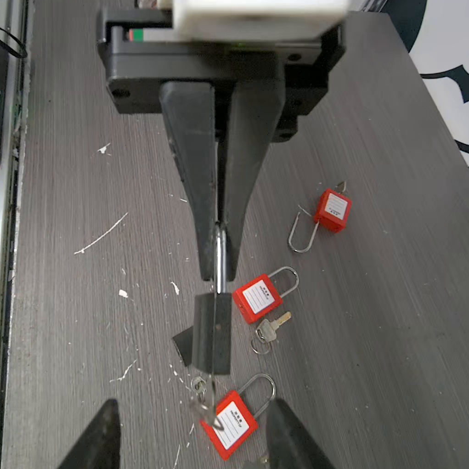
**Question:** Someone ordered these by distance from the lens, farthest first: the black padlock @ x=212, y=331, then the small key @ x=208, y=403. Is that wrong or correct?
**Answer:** wrong

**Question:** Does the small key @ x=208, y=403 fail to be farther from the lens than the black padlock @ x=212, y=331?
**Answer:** no

